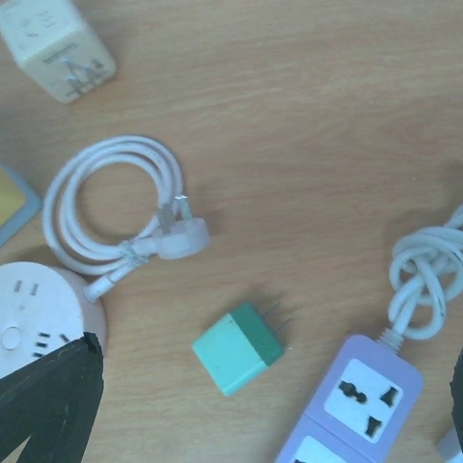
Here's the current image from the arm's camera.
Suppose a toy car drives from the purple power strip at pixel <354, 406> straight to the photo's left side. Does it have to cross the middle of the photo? yes
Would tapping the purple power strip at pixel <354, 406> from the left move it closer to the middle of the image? no
